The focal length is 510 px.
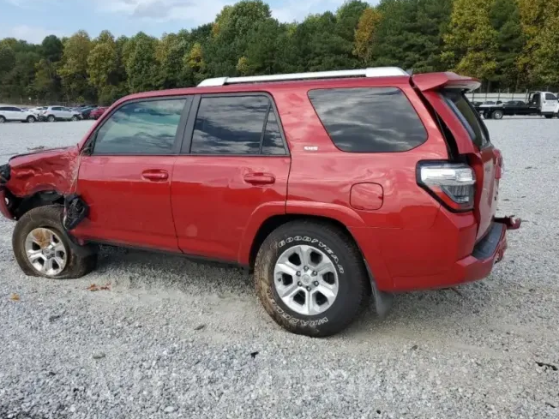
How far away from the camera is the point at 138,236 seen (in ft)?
14.3

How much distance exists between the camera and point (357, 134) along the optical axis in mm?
3498

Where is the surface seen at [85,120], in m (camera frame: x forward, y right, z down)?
(50.18, -19.19, -8.81)

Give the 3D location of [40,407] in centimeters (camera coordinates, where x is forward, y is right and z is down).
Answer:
(290, -136, 113)

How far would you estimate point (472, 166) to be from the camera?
3.37 meters

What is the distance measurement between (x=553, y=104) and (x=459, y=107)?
36.6 metres

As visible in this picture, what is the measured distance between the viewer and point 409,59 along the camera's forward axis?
57.5m

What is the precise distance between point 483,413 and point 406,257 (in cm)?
98

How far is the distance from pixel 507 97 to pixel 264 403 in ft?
184

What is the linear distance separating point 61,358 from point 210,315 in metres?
1.16

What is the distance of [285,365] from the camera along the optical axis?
132 inches

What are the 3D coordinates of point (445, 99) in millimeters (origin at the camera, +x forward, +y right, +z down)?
(3513, 1127, -746)

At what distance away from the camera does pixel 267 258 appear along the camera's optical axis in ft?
12.2

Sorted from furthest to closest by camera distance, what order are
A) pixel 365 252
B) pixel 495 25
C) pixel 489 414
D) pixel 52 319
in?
pixel 495 25 → pixel 52 319 → pixel 365 252 → pixel 489 414

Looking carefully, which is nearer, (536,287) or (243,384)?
(243,384)

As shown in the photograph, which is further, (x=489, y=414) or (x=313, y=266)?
(x=313, y=266)

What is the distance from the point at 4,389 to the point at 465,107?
3.71 m

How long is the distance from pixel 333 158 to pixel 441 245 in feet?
2.94

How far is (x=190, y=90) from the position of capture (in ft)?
13.8

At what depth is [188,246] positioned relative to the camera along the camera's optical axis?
4124 millimetres

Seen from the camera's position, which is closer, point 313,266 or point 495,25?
point 313,266

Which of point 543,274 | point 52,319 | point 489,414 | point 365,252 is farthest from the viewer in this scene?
point 543,274

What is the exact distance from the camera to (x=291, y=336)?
375cm
